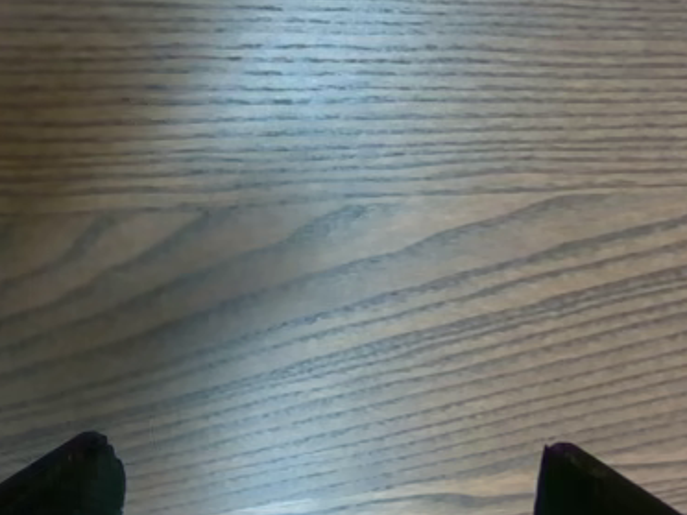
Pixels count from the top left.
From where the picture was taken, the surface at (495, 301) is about 24 cm away.
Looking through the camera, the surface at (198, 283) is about 21 cm away.
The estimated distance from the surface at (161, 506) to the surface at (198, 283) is 9 cm.
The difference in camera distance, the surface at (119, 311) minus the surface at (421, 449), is -4 cm.
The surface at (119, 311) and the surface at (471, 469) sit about 16 cm from each other.
